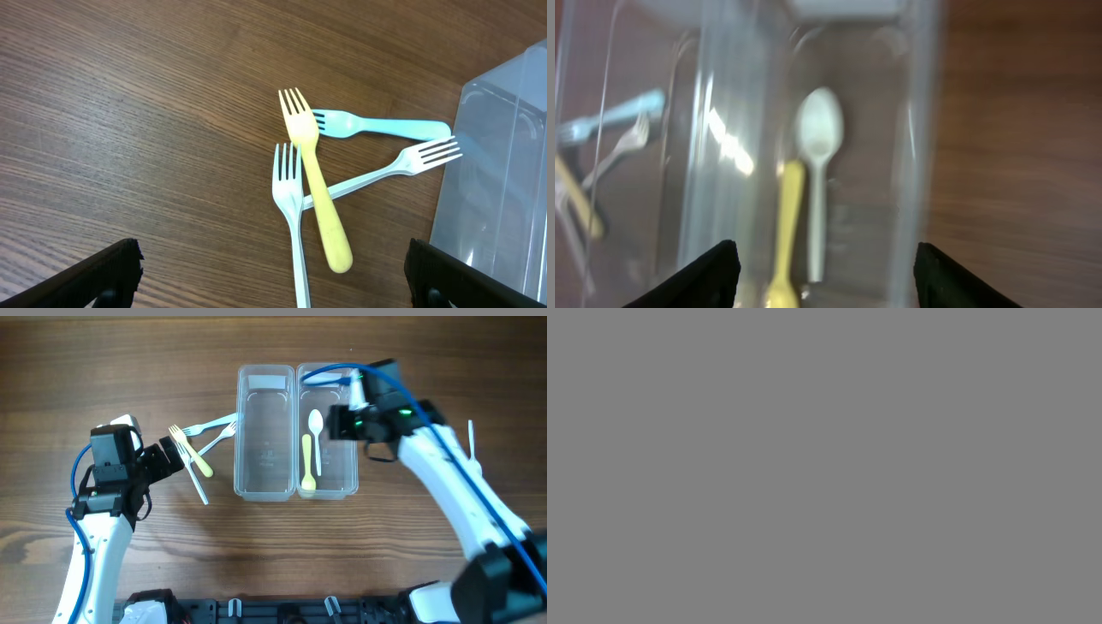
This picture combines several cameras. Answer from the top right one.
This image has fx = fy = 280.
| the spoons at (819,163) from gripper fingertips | 161 mm. |
